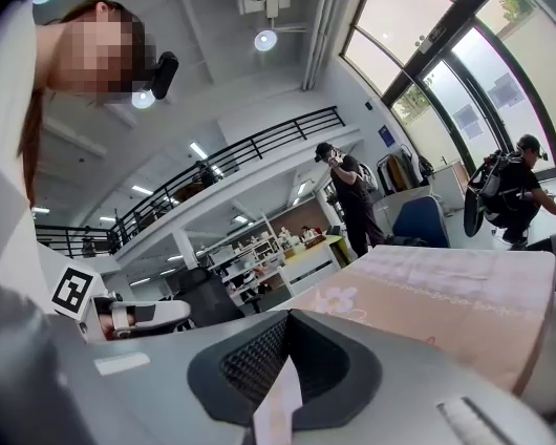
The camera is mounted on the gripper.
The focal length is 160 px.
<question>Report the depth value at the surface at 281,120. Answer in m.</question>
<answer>4.065 m</answer>
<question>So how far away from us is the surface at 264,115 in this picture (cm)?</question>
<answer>410.8 cm</answer>
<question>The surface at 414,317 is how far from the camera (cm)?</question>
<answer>22.8 cm</answer>
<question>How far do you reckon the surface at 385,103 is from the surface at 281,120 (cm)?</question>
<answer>269.1 cm</answer>
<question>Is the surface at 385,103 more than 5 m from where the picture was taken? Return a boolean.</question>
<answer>false</answer>
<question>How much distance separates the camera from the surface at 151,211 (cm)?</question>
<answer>388.1 cm</answer>
